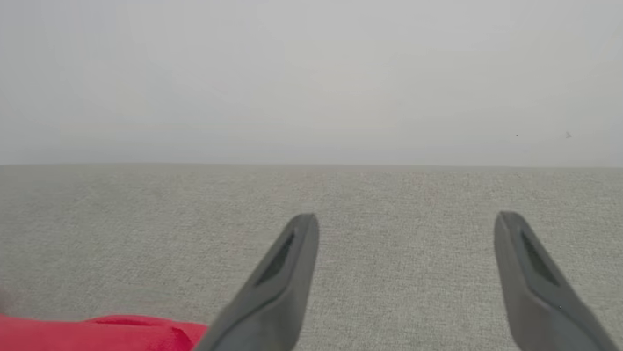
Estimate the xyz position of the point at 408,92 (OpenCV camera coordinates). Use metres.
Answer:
(0.126, -0.108, 0.557)

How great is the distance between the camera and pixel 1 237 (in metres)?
0.452

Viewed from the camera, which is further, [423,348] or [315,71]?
[315,71]

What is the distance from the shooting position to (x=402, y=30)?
51.4 centimetres

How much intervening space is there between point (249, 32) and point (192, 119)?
0.162 m

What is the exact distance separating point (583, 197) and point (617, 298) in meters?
0.117

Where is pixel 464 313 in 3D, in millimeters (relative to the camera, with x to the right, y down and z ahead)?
(98, 89, 274)

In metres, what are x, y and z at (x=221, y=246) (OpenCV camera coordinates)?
(-0.069, 0.056, 0.372)

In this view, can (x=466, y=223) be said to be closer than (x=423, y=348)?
No

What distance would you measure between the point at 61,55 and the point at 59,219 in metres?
0.290

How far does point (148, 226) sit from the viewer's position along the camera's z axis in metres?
0.418

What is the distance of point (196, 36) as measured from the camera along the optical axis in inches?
22.92

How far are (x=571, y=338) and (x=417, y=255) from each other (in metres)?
0.262

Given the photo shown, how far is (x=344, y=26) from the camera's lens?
530 mm

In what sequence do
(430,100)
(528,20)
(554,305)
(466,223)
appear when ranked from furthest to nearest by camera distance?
(430,100) → (528,20) → (466,223) → (554,305)

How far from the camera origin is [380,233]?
35.2 centimetres

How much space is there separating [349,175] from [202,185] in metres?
0.147

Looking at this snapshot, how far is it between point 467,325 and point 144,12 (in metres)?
0.528

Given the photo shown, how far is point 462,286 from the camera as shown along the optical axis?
0.953 ft

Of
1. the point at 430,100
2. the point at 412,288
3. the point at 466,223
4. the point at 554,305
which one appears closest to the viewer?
the point at 554,305

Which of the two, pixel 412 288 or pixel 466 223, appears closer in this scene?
pixel 412 288

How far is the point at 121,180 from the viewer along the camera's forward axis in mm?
511

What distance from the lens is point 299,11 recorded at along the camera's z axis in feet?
1.746
